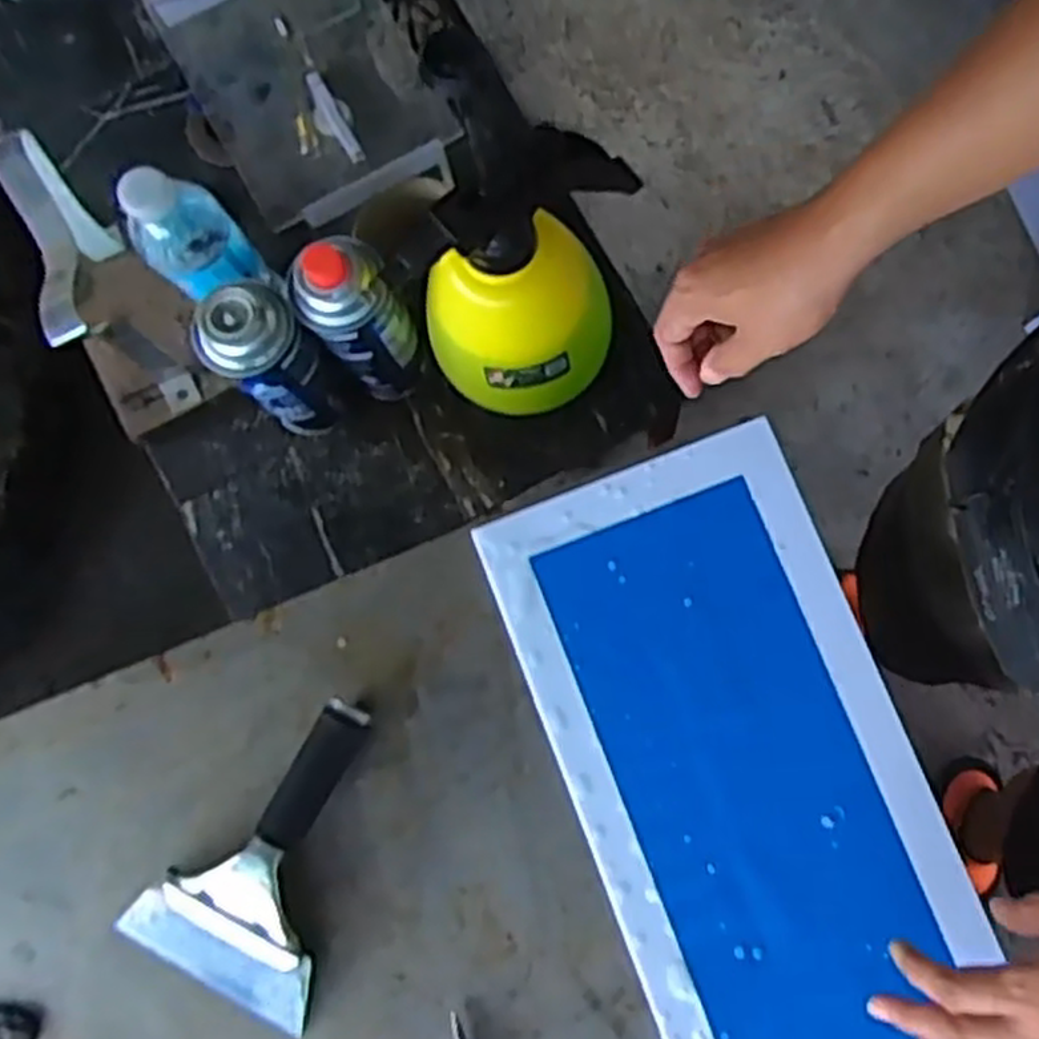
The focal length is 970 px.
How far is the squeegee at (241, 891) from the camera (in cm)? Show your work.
Edge pixels: (369, 712), (201, 984)
Actual size ≈ 18.6 cm
Apparent size = sqrt((369 - 201)^2 + (984 - 712)^2) = 320 px
Depth = focal length * actual size / apparent size = 970 * 18.6 / 320 = 56.4 cm
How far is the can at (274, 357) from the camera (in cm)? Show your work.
Edge pixels: (217, 290), (314, 435)
Actual size ≈ 12.8 cm
Apparent size = sqrt((314 - 217)^2 + (435 - 290)^2) = 174 px
Depth = focal length * actual size / apparent size = 970 * 12.8 / 174 = 71.4 cm
